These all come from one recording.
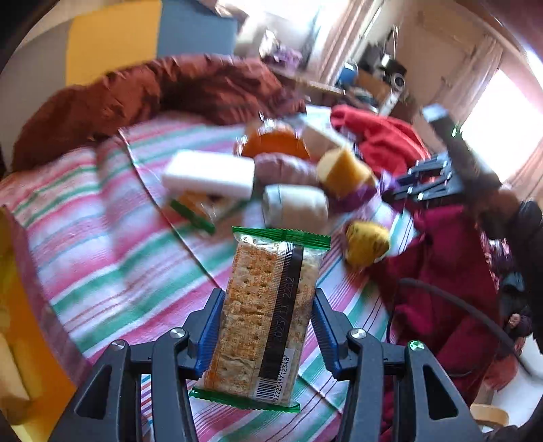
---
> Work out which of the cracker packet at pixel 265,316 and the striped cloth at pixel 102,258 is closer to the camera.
The cracker packet.
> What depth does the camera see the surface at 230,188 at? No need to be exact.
Roughly 23 centimetres.
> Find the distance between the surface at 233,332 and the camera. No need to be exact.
Roughly 10 centimetres.
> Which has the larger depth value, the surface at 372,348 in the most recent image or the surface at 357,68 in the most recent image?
The surface at 357,68 in the most recent image.
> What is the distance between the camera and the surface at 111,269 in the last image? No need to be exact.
Roughly 16 centimetres.
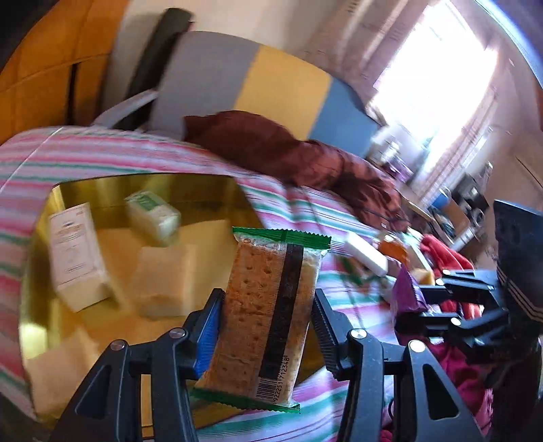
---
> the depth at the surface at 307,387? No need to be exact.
Roughly 18 centimetres.
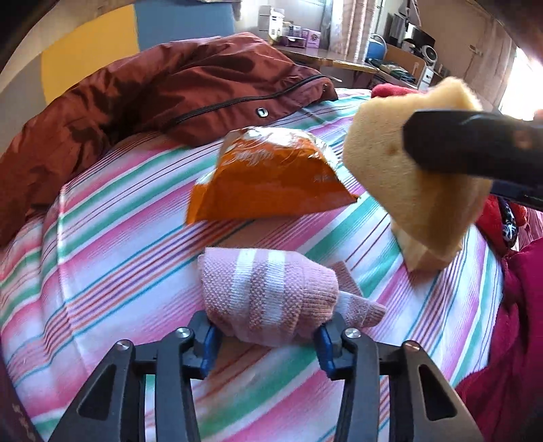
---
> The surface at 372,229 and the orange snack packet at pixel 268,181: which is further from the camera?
The surface at 372,229.
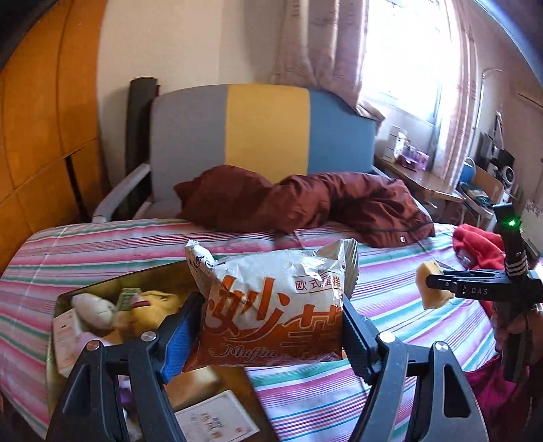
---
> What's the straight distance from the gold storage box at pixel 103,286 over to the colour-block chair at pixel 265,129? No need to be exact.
Roughly 84 centimetres.
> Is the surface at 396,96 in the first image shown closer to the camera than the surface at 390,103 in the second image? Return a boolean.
False
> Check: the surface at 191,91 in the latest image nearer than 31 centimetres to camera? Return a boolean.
False
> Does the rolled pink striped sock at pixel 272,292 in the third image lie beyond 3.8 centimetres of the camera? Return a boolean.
True
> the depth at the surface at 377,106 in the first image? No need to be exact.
Roughly 155 centimetres.
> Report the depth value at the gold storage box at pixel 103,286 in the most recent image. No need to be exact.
Roughly 25 centimetres.
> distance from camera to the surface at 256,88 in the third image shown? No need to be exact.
Roughly 23 centimetres.
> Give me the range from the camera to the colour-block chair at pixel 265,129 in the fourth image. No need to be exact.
Roughly 83 centimetres.
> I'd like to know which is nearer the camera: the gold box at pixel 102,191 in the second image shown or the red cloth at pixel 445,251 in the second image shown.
The gold box.
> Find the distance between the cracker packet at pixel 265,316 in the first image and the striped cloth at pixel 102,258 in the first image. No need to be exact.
Roughly 18 centimetres.
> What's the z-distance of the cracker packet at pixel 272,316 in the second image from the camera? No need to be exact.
Roughly 10 centimetres.
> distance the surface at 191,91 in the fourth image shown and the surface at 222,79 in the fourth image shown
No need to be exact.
Roughly 25 centimetres.
